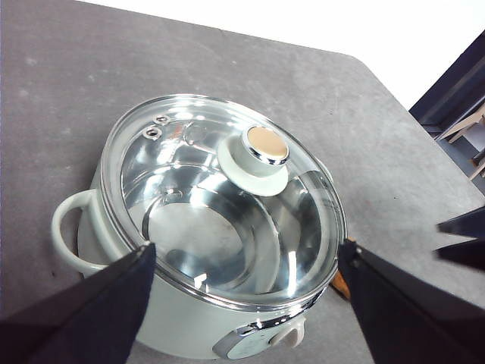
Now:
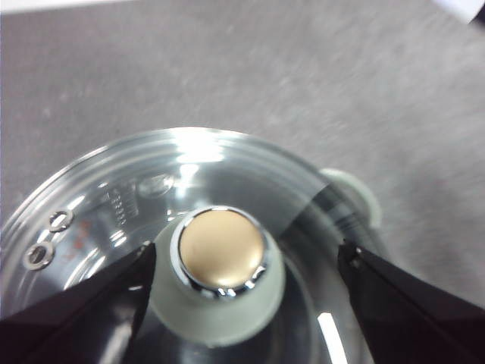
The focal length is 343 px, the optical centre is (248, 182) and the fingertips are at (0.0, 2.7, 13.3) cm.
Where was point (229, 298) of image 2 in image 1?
[268, 164]
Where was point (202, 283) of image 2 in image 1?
[258, 151]
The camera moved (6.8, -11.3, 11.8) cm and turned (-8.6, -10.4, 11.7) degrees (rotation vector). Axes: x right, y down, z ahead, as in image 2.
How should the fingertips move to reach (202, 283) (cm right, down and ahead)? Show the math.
Match in image 1: (258, 151)
Lens distortion: small
With the camera's turn undone = (258, 151) rotated by (8.6, 10.4, -11.7) degrees = (310, 89)
Parallax in y = 89 − 283 = -194 px
Pixels from centre = 89 − 182 = -93 px
Depth = (focal length × move down − pixels from centre × move ahead) / parallax = (343 × (-11.3) − (-93) × 11.8) / (-194) = (-3875.9 − (-1097.4)) / (-194) = -2778.5 / (-194) = 14.3 cm
Right of the camera = (x − centre x) × depth / focal length = (202 − 248) × 14.3 / 343 = -1.9 cm
Down from the camera = (y − centre y) × depth / focal length = (283 − 182) × 14.3 / 343 = 4.2 cm
Offset = (right, down, depth) − fingertips = (-1.9, 4.2, 14.3) − (0.0, 2.7, 13.3) = (-1.9, 1.5, 1.0) cm
Would closing now pinch that exact spot? maybe
